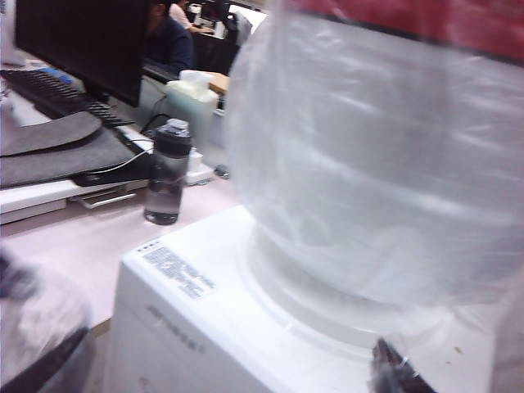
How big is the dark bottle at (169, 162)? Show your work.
Actual size ≈ 21.2 cm
Edge pixels: (160, 224), (176, 120)
Size in the image = √((176 - 160)² + (224 - 120)²) = 105 px
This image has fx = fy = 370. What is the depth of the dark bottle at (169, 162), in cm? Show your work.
Depth = focal length · actual size / size in the image = 370 · 21.2 / 105 = 74.7 cm
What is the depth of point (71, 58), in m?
1.018
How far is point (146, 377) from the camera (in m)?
0.327
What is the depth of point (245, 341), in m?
0.269
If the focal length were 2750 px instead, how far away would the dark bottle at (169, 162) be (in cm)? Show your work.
Depth = focal length · actual size / size in the image = 2750 · 21.2 / 105 = 555.2 cm
